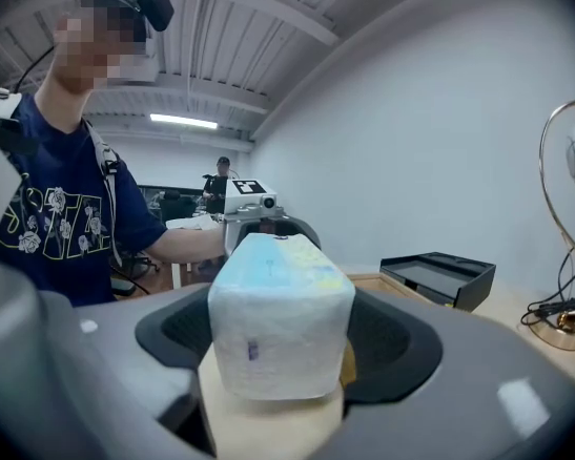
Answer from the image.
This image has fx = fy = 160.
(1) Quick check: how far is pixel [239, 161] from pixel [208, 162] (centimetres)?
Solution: Approximately 82.1 centimetres.
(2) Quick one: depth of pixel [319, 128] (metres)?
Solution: About 1.555 metres from the camera.
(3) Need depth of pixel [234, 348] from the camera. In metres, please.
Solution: About 0.076 metres.
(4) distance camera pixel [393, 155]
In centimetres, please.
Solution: 95.4 centimetres from the camera.
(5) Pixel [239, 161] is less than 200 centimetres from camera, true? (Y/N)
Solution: N
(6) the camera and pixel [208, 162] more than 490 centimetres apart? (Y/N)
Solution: N
